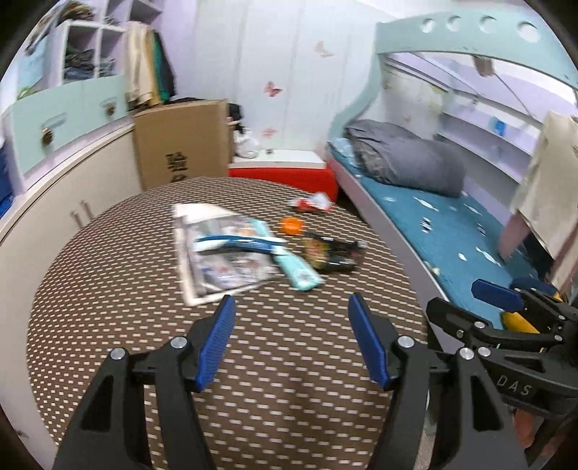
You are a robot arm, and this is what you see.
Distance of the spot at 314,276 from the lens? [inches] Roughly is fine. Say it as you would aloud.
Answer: Ten inches
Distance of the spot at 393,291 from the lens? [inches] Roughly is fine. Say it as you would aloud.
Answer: Ten inches
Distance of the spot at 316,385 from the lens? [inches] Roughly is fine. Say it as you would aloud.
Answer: Six inches
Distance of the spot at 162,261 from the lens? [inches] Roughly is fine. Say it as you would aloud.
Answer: Ten inches
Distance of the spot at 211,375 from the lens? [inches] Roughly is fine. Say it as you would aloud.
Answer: Three inches
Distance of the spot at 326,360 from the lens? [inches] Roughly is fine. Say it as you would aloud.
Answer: Seven inches
